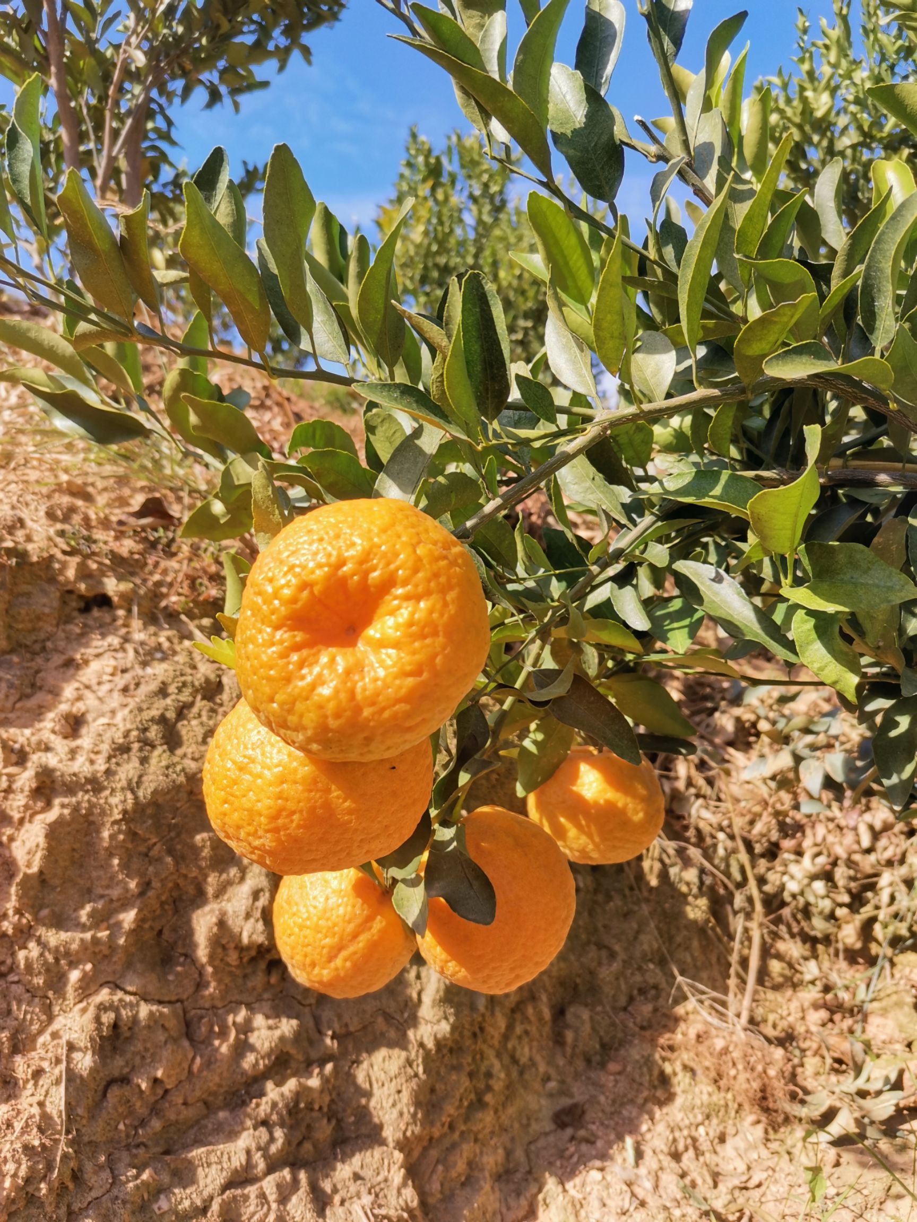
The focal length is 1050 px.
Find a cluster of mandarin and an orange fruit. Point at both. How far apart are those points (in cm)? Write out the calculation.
Cluster of mandarin: pixel (369, 759), depth ≈ 30.6 cm
Orange fruit: pixel (361, 631), depth ≈ 31.1 cm
Gap across the image ≈ 3.7 cm
Depth gap = 31.1 − 30.6 = 0.5 cm
Total distance = √(gap across the image² + depth gap²) = √(3.7² + 0.5²) = 3.7 cm
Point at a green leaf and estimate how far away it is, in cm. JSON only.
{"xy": [287, 227], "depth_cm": 37.0}
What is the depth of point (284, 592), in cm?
29.8
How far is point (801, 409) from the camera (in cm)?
43.6
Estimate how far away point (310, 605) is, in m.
0.300
